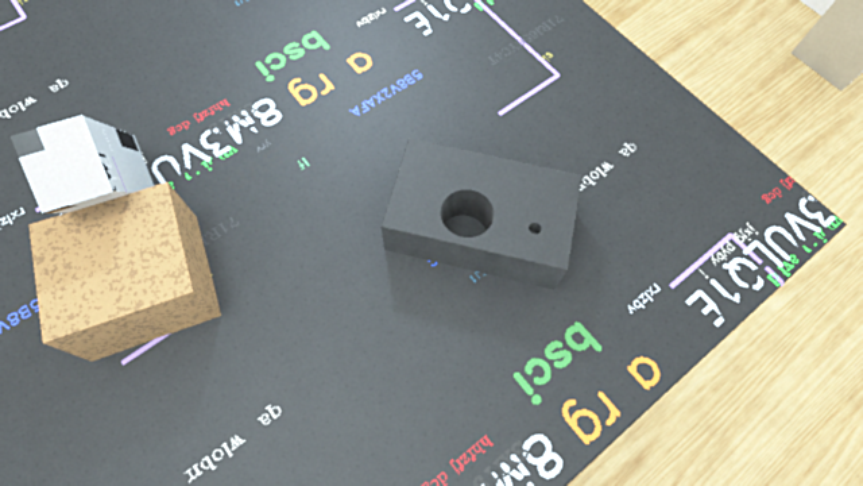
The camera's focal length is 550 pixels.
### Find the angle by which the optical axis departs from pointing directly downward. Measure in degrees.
24

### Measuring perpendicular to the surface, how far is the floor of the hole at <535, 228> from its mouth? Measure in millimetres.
13

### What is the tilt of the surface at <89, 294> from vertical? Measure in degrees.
90

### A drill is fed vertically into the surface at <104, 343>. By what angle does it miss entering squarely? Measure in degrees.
90

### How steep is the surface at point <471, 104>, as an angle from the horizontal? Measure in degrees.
0

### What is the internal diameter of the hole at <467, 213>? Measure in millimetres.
37

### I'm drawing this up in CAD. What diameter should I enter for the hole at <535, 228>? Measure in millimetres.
9

